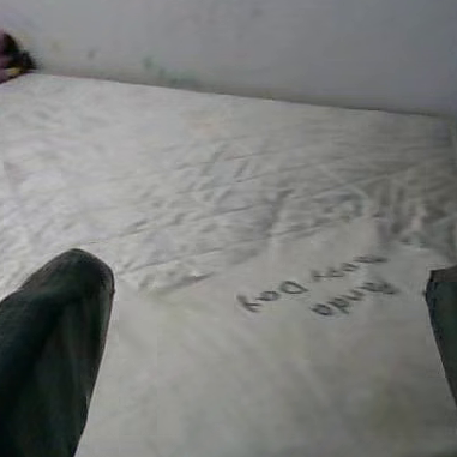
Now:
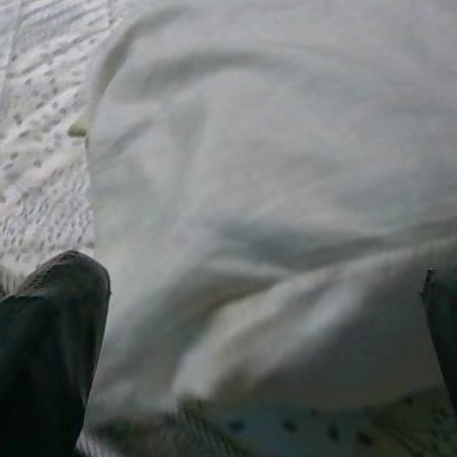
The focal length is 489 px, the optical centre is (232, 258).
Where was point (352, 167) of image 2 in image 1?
out of view
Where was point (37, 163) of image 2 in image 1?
out of view
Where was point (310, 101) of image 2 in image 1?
out of view
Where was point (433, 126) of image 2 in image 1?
out of view
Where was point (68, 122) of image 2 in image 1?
out of view
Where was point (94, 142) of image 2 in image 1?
out of view
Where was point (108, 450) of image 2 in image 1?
out of view
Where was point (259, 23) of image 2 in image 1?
out of view
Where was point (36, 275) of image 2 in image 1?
on the gripper
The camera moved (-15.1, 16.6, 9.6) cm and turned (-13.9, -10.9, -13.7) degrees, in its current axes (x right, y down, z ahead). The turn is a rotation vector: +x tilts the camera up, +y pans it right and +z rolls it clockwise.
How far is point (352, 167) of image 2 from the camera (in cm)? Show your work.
Same point in image 1: out of view, so can't triangulate
Depth ≈ 14.7 cm
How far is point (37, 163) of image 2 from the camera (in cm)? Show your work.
Same point in image 1: out of view, so can't triangulate
Depth ≈ 36.9 cm
